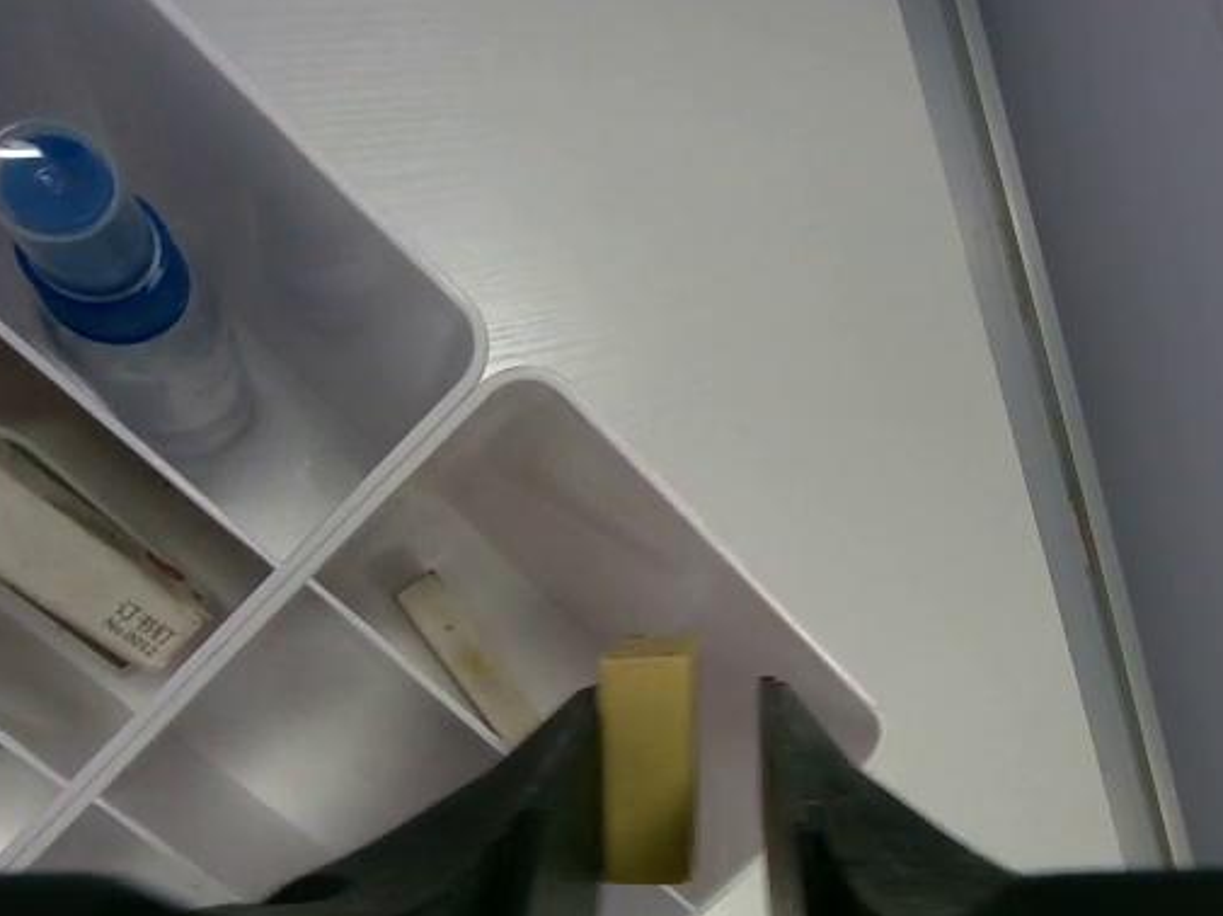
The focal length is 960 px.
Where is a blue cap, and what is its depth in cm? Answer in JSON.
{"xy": [100, 260], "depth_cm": 13.9}
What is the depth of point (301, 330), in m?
0.207
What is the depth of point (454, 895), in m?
0.071
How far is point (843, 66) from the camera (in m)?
0.335
